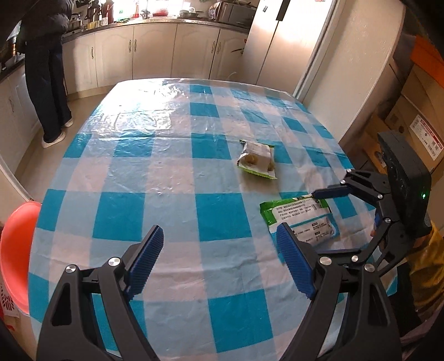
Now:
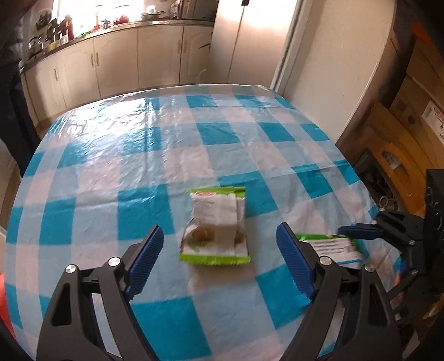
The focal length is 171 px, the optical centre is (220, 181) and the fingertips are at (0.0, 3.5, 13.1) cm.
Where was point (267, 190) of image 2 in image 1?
[286, 152]
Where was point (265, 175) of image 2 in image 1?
[285, 144]
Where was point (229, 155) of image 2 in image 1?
[263, 129]
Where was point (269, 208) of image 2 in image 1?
[287, 161]
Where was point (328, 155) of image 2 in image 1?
[331, 147]
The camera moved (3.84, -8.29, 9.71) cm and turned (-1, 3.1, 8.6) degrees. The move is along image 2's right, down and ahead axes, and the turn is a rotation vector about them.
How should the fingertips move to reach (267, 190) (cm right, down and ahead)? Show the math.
Same point in image 1: (286, 152)
Lens distortion: too large to triangulate
Depth by eye: about 19.3 cm
Right of the camera: about 5.5 cm
Down from the camera: about 1.0 cm
From the fingertips = (right, down, depth) - fingertips = (5.5, 1.0, 19.3) - (0.0, 3.5, 13.1) = (5.5, -2.5, 6.2) cm
If I closed now, would that point be between the fingertips? no
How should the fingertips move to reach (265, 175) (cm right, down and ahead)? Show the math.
Same point in image 1: (285, 144)
Lens distortion: too large to triangulate
Depth by eye: about 20.8 cm
Right of the camera: about 5.7 cm
Down from the camera: about -0.8 cm
From the fingertips = (right, down, depth) - fingertips = (5.7, -0.8, 20.8) - (0.0, 3.5, 13.1) = (5.7, -4.3, 7.7) cm
If I closed now, would that point be between the fingertips? no
